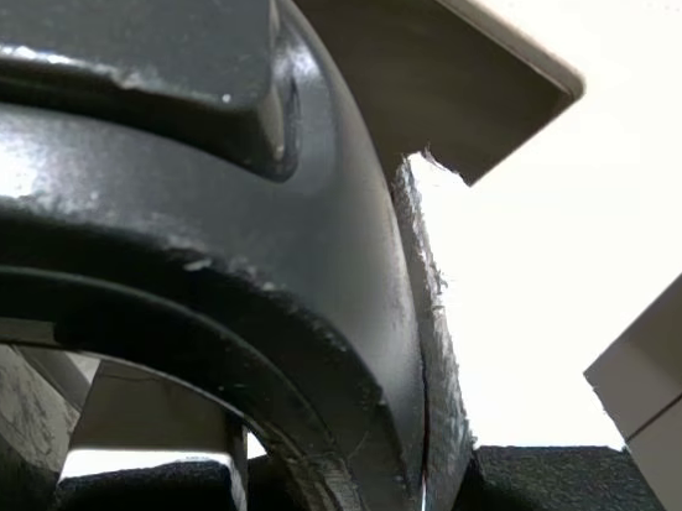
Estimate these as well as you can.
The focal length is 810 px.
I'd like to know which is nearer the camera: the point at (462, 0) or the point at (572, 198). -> point at (572, 198)
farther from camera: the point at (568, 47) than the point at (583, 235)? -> Yes
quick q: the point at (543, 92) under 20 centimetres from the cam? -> No
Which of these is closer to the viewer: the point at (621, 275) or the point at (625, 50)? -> point at (621, 275)
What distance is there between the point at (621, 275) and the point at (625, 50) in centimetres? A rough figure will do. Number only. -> 16
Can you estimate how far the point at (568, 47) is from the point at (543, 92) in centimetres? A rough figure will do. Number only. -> 3
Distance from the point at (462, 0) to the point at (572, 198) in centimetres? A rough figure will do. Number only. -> 16
